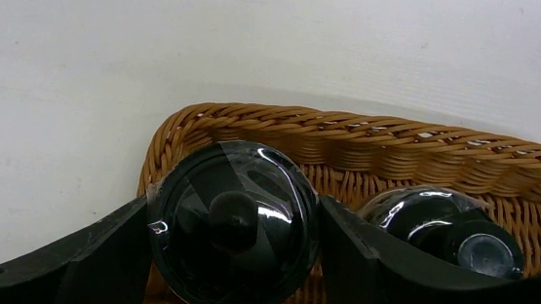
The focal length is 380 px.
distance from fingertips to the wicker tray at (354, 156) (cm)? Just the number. 12.1
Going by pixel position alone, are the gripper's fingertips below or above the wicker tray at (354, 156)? below
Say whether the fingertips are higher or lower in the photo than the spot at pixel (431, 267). higher
